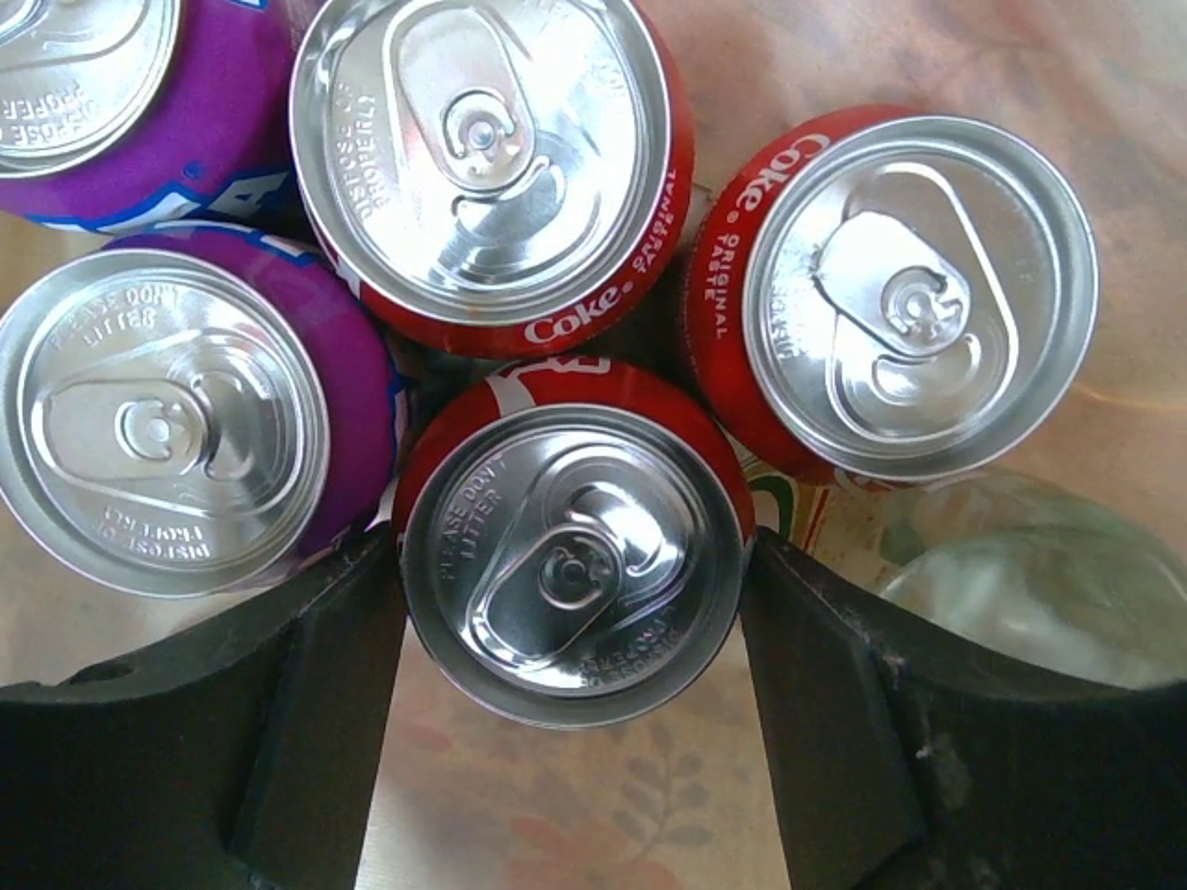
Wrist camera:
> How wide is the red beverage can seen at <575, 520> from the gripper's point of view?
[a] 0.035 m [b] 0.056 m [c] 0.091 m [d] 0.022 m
b
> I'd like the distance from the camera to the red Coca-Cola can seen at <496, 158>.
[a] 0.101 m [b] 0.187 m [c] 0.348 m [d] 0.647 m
a
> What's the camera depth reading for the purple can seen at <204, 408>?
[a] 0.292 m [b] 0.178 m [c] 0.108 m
c
